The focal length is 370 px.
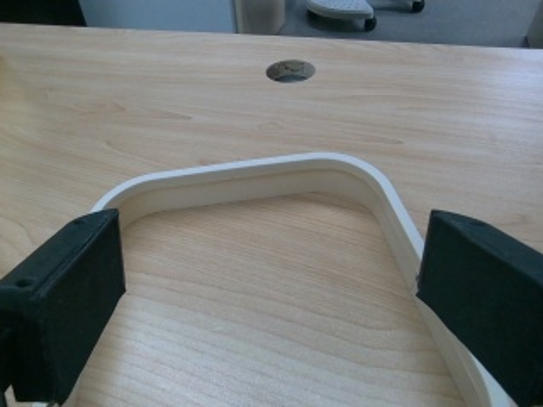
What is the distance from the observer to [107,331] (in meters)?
0.186

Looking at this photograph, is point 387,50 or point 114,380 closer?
point 114,380

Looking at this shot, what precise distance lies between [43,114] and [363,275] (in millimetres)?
334

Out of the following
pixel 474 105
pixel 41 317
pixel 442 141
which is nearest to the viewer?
pixel 41 317

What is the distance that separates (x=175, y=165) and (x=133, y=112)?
9.8 cm

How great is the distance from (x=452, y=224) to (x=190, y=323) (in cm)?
14.2

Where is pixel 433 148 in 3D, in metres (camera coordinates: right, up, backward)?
(0.117, 0.040, -0.279)

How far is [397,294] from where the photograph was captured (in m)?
0.198

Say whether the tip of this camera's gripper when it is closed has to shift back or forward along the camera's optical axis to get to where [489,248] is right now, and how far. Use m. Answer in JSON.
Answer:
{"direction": "back", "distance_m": 0.033}

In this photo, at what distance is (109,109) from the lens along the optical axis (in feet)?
1.124

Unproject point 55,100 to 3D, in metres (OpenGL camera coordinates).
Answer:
(-0.224, 0.106, -0.362)

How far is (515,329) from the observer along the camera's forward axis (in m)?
0.074

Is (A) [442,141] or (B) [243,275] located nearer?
(B) [243,275]

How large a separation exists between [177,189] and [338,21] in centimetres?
197.6

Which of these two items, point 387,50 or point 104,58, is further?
point 104,58

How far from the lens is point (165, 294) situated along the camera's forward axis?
0.201 meters

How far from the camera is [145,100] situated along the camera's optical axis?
351mm

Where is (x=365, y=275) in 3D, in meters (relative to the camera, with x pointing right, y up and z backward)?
(0.050, -0.039, -0.206)

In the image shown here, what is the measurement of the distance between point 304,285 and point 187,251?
0.073 meters

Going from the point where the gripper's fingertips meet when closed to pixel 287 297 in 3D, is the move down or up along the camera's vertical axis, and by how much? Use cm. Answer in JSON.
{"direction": "down", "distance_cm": 4.4}

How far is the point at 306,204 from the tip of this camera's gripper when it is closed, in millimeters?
134

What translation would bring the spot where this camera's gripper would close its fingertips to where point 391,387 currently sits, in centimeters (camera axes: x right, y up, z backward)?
(5.3, -7.4, -5.3)

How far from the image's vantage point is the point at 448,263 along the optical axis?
0.090 m

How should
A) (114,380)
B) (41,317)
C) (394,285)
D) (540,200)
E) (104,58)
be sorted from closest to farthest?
(41,317) → (114,380) → (394,285) → (540,200) → (104,58)

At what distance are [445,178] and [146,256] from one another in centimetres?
20.1

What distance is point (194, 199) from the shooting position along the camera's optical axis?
0.240m

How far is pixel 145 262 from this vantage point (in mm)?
216
